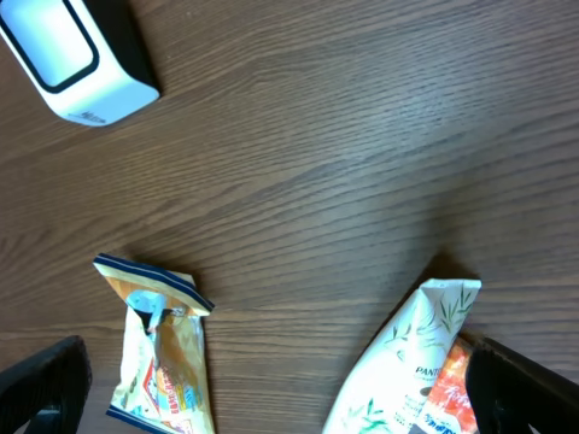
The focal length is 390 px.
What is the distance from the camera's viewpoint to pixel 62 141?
0.425 metres

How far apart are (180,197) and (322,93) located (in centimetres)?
17.0

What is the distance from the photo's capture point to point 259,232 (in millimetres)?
362

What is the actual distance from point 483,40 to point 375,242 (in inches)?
6.63

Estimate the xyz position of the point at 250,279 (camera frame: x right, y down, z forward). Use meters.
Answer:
(-0.038, 0.059, 0.374)

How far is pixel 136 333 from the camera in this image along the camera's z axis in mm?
416

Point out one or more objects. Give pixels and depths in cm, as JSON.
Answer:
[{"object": "white barcode scanner", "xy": [69, 54], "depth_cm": 31.3}, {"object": "yellow-and-white snack packet", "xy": [162, 355], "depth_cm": 35.4}, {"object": "white tube", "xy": [407, 361], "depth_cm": 28.4}]

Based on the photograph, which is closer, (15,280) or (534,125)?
(534,125)

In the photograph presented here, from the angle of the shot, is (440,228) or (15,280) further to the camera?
(15,280)

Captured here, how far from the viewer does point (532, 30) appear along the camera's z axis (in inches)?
10.61

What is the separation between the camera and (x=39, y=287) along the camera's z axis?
478 millimetres

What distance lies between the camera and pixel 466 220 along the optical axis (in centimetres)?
30.3

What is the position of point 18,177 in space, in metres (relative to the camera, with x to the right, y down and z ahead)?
(-0.327, -0.047, 0.458)

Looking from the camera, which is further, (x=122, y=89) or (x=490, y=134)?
(x=122, y=89)

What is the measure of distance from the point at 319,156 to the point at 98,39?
7.94 inches

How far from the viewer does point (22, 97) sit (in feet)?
1.427

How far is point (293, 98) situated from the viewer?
331mm

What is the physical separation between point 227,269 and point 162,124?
0.155m
